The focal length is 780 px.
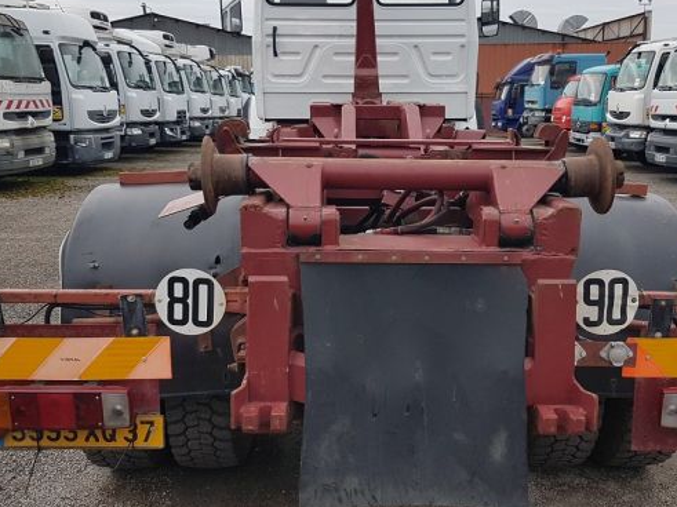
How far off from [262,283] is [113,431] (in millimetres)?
743

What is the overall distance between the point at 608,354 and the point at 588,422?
28cm

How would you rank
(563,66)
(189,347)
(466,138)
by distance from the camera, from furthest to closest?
(563,66) → (466,138) → (189,347)

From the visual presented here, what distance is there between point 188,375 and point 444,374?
0.98 m

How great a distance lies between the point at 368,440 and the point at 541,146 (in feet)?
4.87

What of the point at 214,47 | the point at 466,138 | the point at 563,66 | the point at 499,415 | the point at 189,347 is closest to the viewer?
the point at 499,415

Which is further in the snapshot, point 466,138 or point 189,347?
point 466,138

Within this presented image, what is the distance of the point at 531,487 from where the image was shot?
10.6ft

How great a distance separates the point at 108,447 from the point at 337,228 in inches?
40.6

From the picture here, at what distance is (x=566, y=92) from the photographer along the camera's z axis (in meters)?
20.1

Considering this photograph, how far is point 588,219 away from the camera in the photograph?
3007 millimetres

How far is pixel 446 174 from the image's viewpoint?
2.46 metres

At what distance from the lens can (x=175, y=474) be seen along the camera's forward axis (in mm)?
3393

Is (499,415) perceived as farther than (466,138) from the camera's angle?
No

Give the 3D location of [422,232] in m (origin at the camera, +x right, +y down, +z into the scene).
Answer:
(0.31, -0.08, 2.87)

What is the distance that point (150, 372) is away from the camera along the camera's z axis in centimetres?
250

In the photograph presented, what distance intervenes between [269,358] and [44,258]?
231 inches

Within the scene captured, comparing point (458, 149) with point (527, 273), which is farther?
point (458, 149)

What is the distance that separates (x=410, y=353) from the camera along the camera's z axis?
226 cm

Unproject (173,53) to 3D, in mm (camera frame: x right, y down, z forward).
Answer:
(-4658, -5667, 22202)

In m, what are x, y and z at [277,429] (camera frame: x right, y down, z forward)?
(-0.17, 0.50, 2.28)

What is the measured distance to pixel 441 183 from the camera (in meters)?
2.47

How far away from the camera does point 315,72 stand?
6.15 metres
